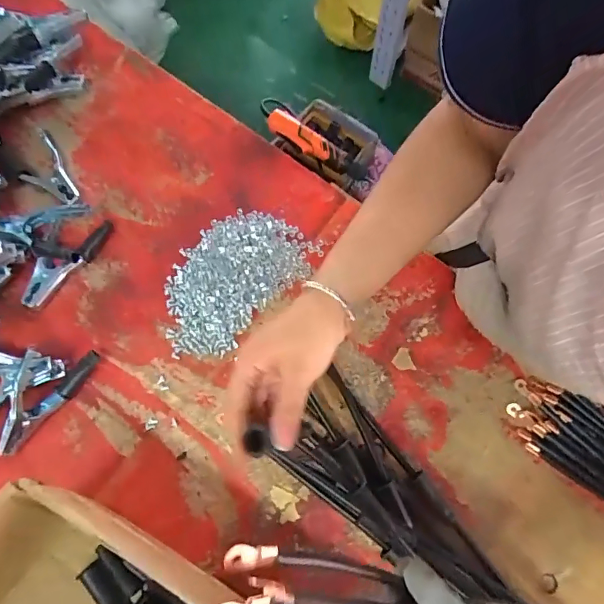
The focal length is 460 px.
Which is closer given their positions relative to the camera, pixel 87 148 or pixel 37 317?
pixel 37 317

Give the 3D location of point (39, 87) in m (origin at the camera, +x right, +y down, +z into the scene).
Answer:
(-0.382, -0.311, 0.687)

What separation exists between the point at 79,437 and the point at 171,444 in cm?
11.0

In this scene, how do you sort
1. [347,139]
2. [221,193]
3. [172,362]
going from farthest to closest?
[347,139], [221,193], [172,362]

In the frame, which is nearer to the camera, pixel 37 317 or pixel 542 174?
pixel 542 174

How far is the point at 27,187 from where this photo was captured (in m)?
0.657

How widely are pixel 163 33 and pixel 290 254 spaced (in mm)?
1532

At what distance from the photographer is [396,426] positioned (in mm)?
557

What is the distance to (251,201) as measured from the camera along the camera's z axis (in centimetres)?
65.4

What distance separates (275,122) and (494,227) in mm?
695

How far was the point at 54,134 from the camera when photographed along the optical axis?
68.8 cm

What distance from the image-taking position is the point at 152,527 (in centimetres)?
51.0

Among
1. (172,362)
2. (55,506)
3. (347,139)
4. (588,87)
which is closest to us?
(588,87)

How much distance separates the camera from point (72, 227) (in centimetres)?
64.4

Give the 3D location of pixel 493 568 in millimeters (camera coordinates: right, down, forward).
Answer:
(212, 294, 500)

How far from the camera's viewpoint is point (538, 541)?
1.695ft

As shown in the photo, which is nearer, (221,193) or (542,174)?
(542,174)

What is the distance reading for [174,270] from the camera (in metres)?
0.619

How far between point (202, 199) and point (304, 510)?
43.3 centimetres

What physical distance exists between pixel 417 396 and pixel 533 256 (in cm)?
30.7

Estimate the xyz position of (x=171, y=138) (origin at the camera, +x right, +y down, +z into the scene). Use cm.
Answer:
(-19.2, -24.1, 69.3)

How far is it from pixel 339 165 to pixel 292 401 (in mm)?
730

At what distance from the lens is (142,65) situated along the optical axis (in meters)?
0.748
